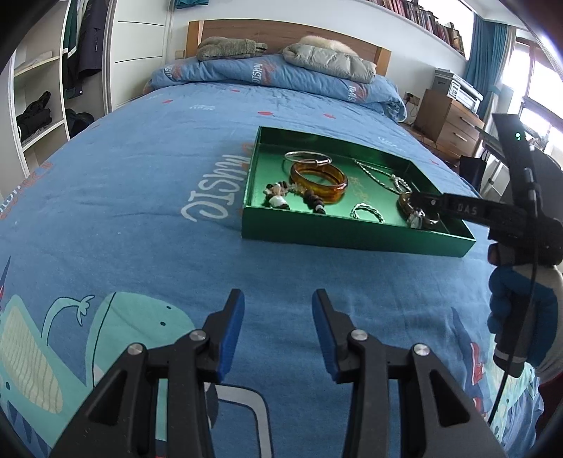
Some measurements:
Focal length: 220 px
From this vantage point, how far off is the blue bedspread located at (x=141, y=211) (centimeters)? The depth is 19.3 cm.
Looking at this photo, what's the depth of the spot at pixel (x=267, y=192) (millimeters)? That's 221 mm.
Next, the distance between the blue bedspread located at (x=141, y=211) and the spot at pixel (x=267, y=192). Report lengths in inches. Around 5.4 in, point to point.
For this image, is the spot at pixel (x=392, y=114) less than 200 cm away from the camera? Yes
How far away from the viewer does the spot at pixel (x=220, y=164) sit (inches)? The spot at pixel (x=220, y=164) sits about 10.7 in away.
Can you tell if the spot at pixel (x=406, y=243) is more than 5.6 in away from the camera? Yes
